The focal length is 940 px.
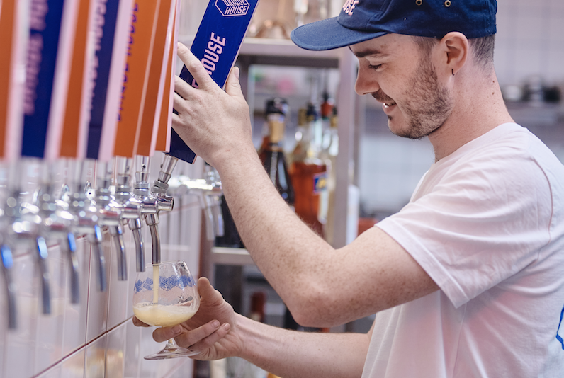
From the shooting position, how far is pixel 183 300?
4.74 feet

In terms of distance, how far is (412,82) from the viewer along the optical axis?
1453 mm

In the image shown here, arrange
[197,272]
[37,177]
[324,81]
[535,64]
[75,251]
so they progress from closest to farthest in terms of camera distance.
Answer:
[75,251], [37,177], [197,272], [324,81], [535,64]

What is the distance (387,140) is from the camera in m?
5.41

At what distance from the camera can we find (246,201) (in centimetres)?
133

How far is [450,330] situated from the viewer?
1.43m

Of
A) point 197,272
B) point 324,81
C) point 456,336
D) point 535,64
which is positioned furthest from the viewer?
point 535,64

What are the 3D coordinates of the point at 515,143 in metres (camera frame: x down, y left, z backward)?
(-0.07, -0.34, -1.43)

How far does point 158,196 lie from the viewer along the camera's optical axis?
129 cm

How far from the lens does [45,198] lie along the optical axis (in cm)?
101

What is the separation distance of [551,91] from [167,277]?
4.05 m

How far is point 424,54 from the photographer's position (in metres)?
1.44

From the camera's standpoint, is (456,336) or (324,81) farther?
(324,81)

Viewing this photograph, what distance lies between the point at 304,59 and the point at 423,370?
4.01 feet

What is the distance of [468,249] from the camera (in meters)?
1.36

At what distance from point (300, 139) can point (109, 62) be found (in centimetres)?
158

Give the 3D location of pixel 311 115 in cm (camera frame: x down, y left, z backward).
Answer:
(-20, -8, -252)

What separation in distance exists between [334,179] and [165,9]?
1267mm

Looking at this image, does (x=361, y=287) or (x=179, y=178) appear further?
(x=179, y=178)

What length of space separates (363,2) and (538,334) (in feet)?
1.83

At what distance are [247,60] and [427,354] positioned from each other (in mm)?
1290

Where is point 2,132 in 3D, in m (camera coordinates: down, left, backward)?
(-0.05, 0.25, -0.83)

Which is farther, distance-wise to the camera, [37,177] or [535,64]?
[535,64]
